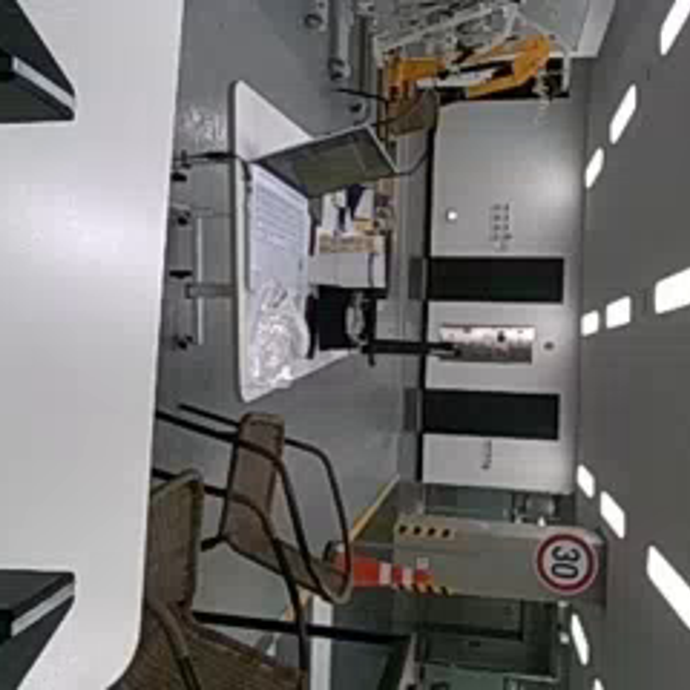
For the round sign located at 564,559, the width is 0.44 meters.
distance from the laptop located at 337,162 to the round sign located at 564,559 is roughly 4.13 meters
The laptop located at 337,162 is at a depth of 1.26 meters.
